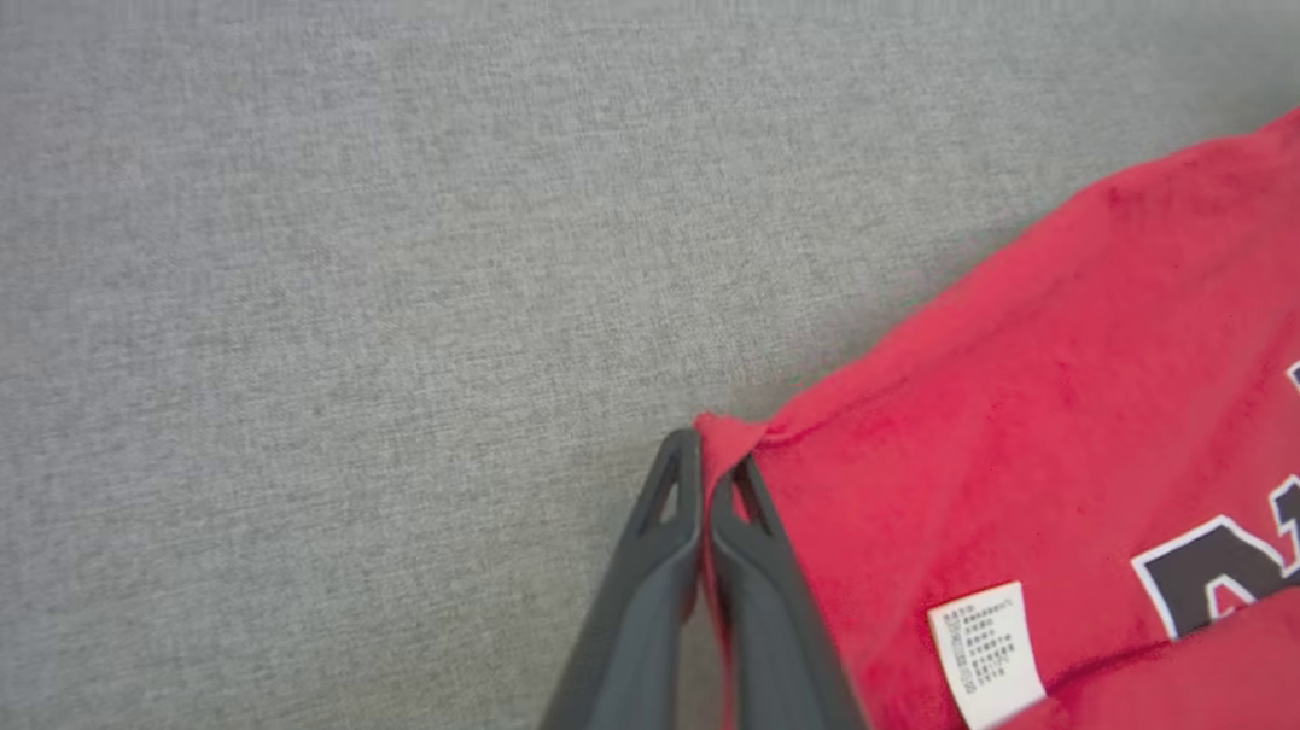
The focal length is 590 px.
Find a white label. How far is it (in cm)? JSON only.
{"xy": [979, 623], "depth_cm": 15.2}
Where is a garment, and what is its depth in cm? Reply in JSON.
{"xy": [1118, 438], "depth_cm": 17.1}
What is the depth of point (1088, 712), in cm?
14.9
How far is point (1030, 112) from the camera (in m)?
0.19
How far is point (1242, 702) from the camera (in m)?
0.16
